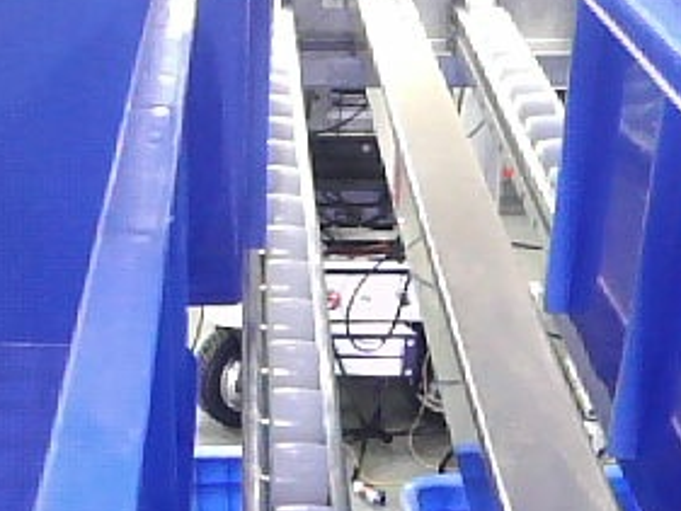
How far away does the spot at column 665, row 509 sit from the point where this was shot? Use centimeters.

Around 39.7 cm.

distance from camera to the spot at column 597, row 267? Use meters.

Around 0.477 m.

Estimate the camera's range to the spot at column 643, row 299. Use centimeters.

Around 38.9 cm.

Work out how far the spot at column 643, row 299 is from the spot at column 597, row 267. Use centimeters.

Around 8.9 cm.

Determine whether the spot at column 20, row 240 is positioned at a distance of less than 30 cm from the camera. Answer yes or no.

No.

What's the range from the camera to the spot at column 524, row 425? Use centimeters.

Around 41.6 cm.

